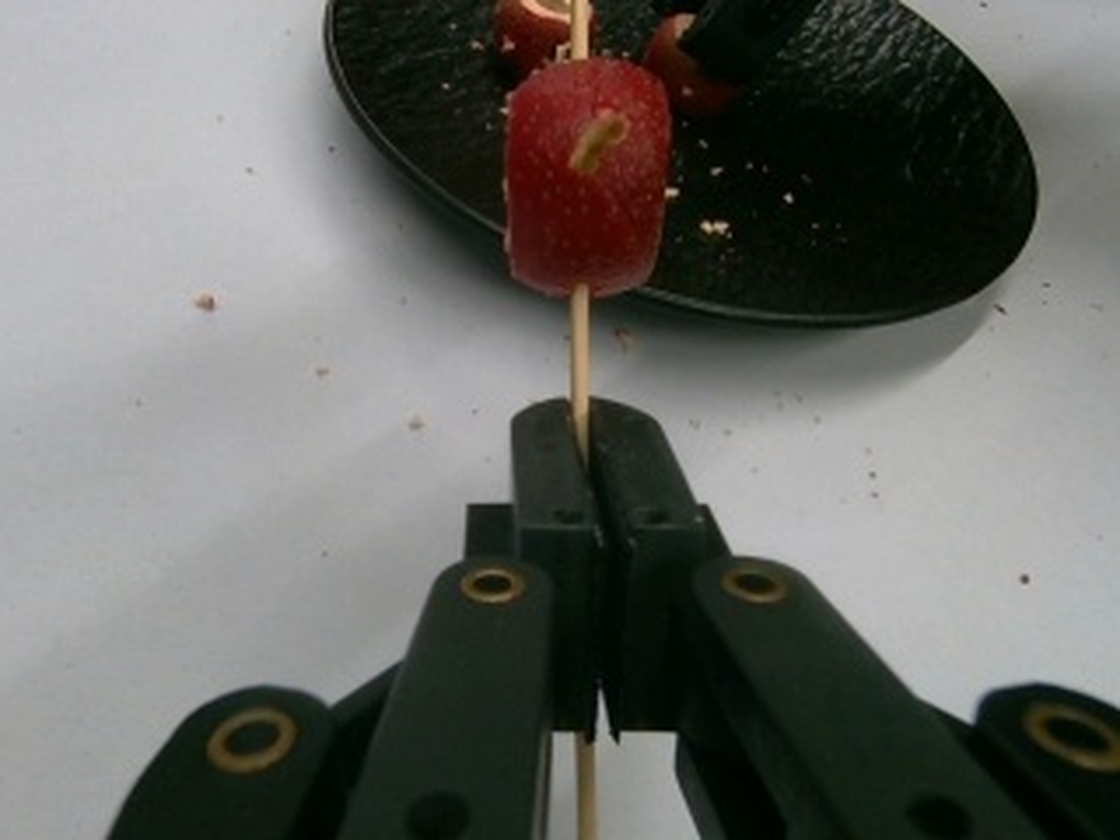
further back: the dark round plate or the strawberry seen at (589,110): dark round plate
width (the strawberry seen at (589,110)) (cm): 1.8
